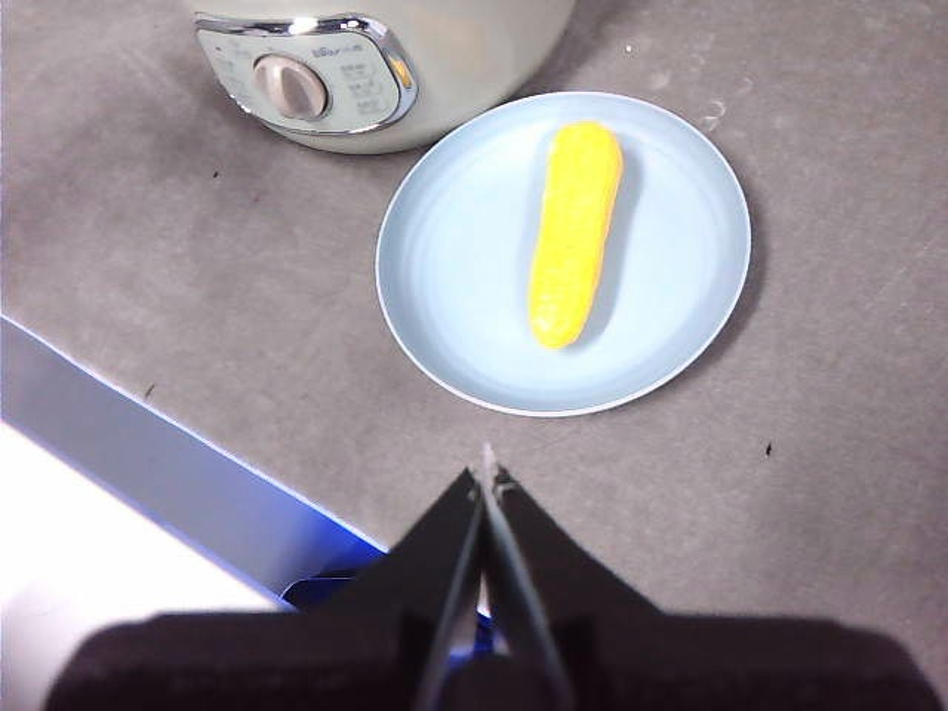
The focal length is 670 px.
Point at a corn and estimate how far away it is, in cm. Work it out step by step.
Position in the image: (584, 169)
Edge pixels: (547, 345), (593, 123)
Size in pixels = √((593 − 547)² + (345 − 123)²) = 227 px
True size ≈ 12.6 cm
Depth = focal length × true size ÷ size in pixels = 670 × 12.6 ÷ 227 = 37.2 cm
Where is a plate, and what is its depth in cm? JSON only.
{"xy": [462, 218], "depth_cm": 40.1}
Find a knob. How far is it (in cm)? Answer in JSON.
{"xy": [285, 80], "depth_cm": 35.5}
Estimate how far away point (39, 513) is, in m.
0.436
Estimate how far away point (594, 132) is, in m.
0.361
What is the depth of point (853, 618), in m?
0.284
